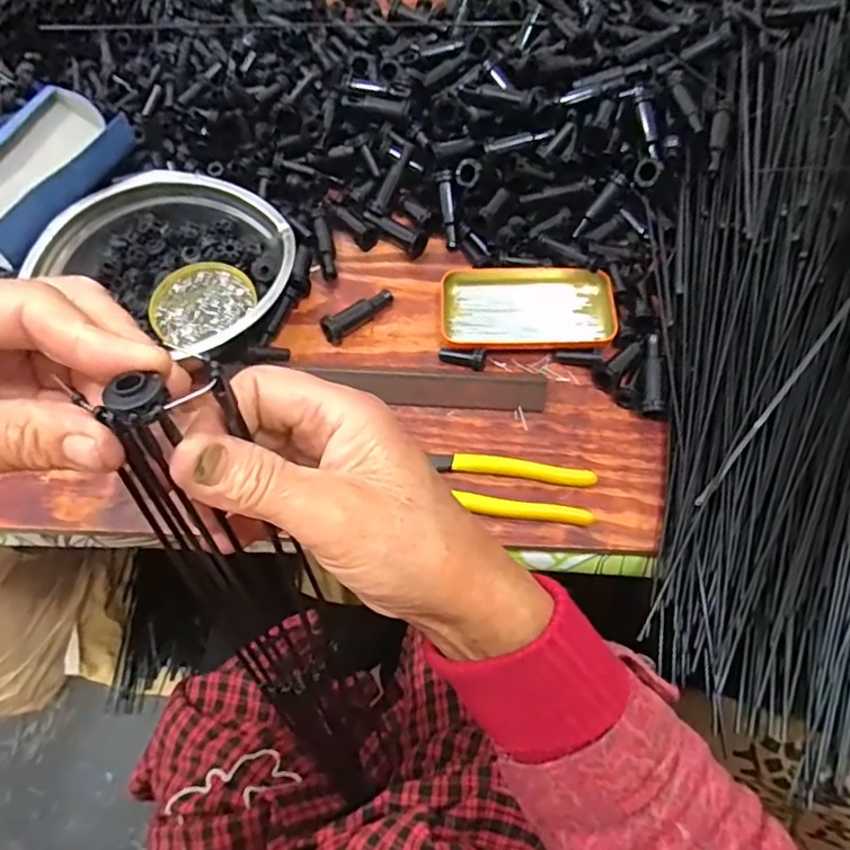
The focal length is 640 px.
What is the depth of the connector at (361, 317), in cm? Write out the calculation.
Edge pixels: (323, 333), (393, 298)
Real size ≈ 6.6 cm
Size in pixels = √((393 − 323)² + (333 − 298)²) = 78 px
Depth = focal length × real size / size in pixels = 640 × 6.6 / 78 = 54.2 cm
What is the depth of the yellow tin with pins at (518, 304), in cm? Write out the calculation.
Edge pixels: (440, 310), (615, 307)
Real size ≈ 14.7 cm
Size in pixels = √((615 − 440)² + (310 − 307)²) = 175 px
Depth = focal length × real size / size in pixels = 640 × 14.7 / 175 = 53.8 cm
